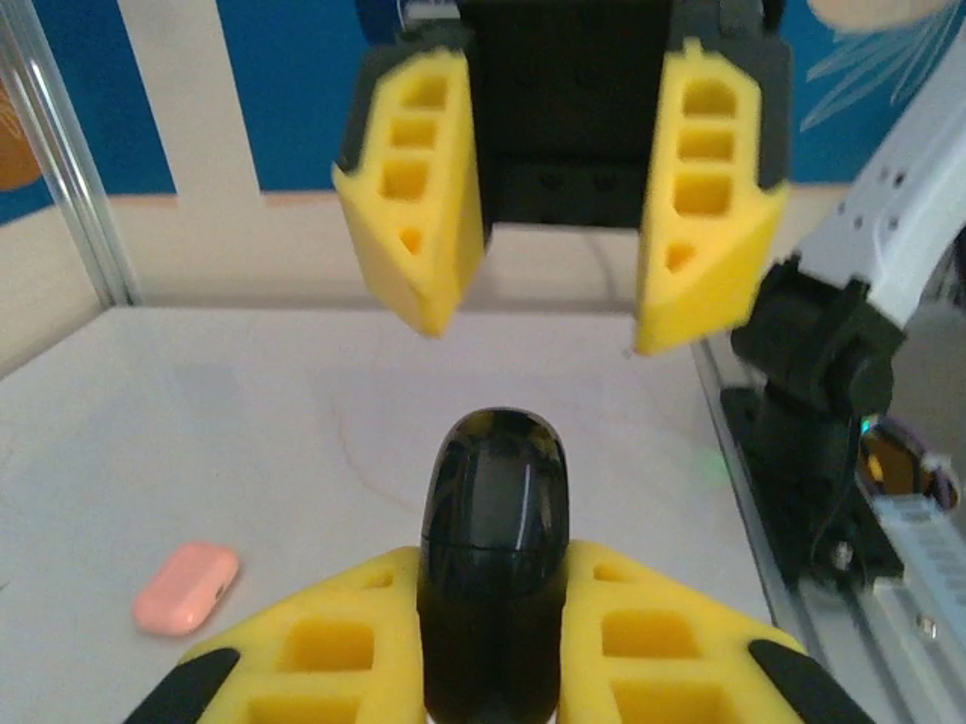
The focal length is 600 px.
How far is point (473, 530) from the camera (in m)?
0.07
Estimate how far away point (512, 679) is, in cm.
7.2
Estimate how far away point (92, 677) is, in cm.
32.4
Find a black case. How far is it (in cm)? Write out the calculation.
Pixel: (492, 498)
Edges: (420, 563), (565, 569)
Apparent size = sqrt((565 - 420)^2 + (569 - 563)^2) = 145 px
Physical size: about 1.8 cm
Distance from the camera = focal length * physical size / apparent size = 600 * 1.8 / 145 = 7.4 cm
